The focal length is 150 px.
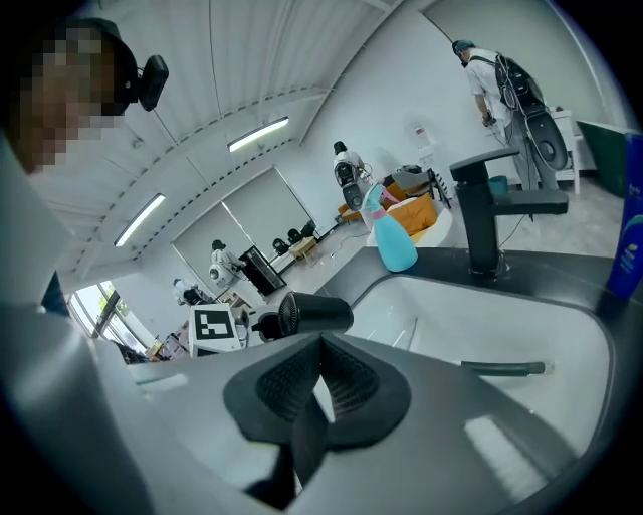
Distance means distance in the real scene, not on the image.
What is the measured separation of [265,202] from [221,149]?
1.864 meters

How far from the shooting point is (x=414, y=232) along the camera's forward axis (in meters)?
1.449

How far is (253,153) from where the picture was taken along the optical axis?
10.559 ft

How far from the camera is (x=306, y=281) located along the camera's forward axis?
272.5 centimetres

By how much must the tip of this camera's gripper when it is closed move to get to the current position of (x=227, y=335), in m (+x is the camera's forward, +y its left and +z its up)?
(0.069, 0.121, -0.054)

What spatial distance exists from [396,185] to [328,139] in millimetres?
2156

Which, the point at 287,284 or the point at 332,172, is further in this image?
the point at 332,172

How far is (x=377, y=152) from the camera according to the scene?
8.459 feet

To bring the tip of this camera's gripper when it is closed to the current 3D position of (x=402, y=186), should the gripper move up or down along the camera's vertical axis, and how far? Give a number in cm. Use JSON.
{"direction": "up", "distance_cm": 99.0}

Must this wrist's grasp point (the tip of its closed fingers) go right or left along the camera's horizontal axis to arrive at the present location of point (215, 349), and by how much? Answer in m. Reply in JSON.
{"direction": "left", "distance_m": 0.123}

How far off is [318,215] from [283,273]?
6.513 feet

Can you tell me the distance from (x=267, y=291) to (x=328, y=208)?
115.91 inches

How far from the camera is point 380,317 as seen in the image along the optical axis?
0.340 meters

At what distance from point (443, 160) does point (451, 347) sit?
2.754 meters

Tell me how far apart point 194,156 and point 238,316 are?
3.137 metres

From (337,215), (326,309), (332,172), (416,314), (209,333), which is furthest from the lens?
(337,215)

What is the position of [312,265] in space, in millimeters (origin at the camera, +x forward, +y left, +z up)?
(3228, 180, -172)

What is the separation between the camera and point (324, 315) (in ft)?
0.741

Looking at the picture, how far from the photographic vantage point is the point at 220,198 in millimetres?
3423

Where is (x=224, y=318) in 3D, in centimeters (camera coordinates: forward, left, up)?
(19.6, 14.5, -9.2)

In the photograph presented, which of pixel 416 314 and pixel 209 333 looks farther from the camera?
pixel 416 314

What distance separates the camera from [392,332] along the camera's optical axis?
0.318m

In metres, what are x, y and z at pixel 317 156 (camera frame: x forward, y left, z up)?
(3.887, 0.097, 2.875)

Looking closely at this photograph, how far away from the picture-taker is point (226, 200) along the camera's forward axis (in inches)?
140.93

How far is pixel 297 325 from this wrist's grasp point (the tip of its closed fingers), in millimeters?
112

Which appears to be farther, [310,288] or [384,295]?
[310,288]

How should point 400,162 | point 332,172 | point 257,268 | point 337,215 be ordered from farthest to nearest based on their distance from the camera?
1. point 337,215
2. point 332,172
3. point 257,268
4. point 400,162
